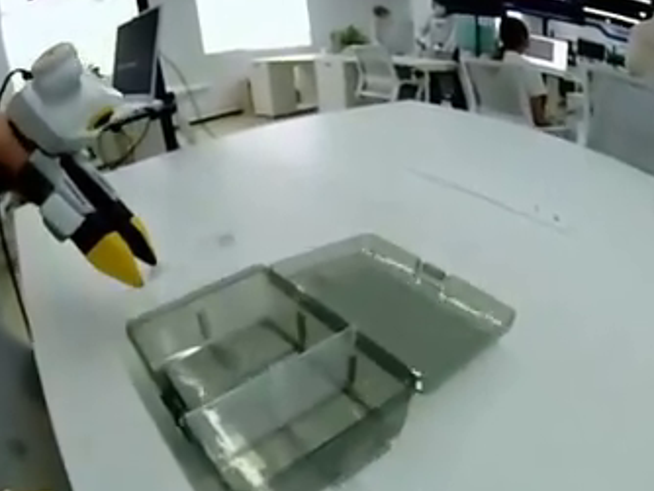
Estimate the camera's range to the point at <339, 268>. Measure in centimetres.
34cm
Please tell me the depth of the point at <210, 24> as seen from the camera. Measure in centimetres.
452cm
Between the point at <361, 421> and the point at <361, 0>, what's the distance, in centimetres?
661cm
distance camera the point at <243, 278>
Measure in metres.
0.30m
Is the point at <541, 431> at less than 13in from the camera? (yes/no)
Yes
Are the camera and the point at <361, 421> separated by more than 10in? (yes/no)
No
